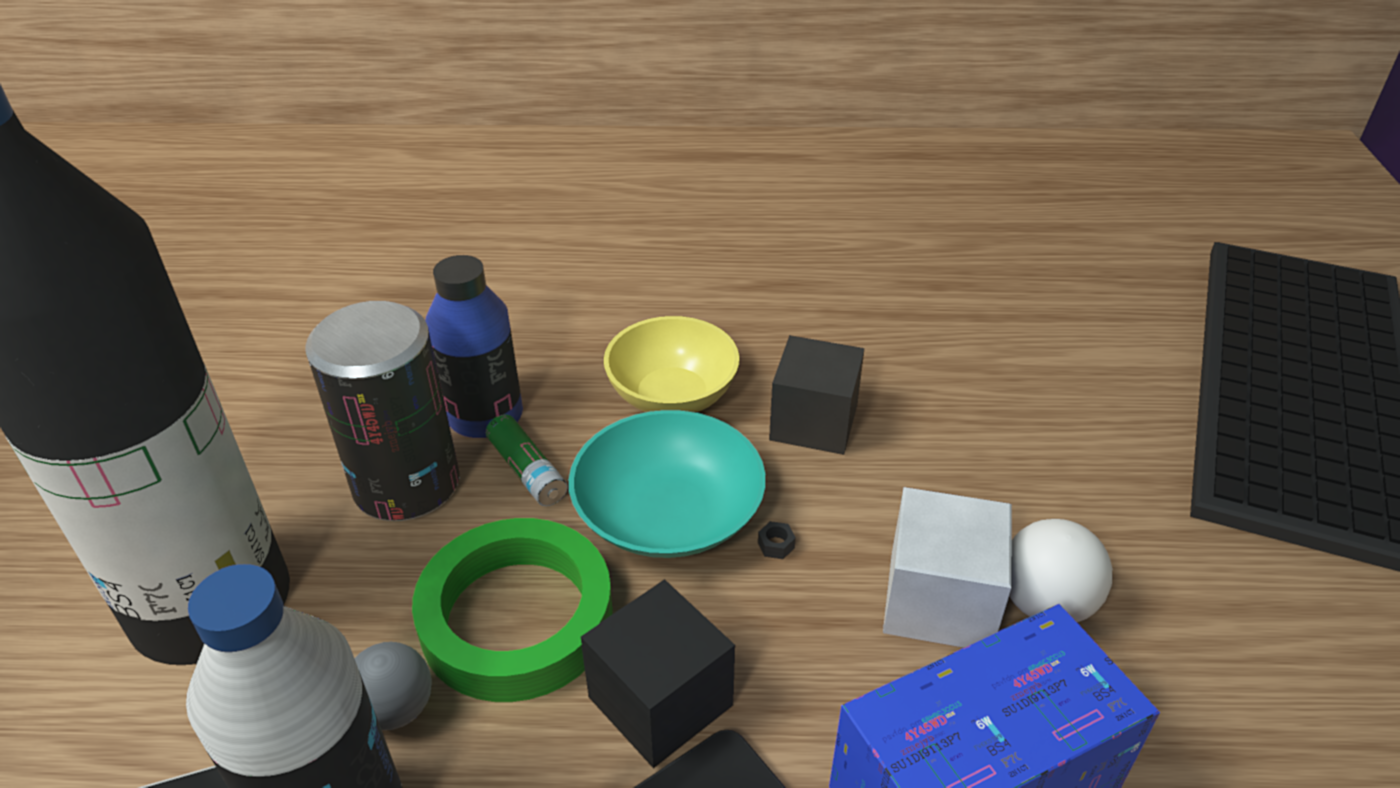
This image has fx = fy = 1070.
the block at pixel <659, 671> compared to the can at pixel <385, 408>, nearer - The block
additional distance the point at <1315, 445> beyond the bottle at pixel <279, 692> - 0.27 m
measured depth of the point at <969, 492> - 0.66 m
